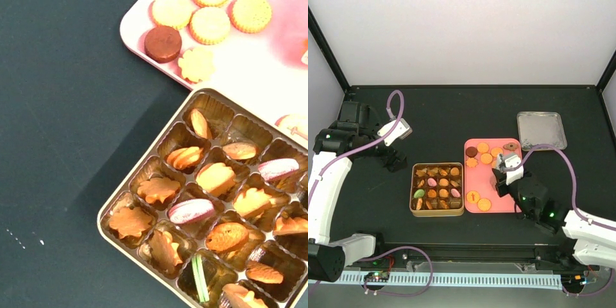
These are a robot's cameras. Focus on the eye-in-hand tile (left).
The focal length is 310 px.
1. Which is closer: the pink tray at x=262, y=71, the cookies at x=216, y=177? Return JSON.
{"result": "cookies"}
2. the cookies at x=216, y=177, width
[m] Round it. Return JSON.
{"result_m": 0.03}
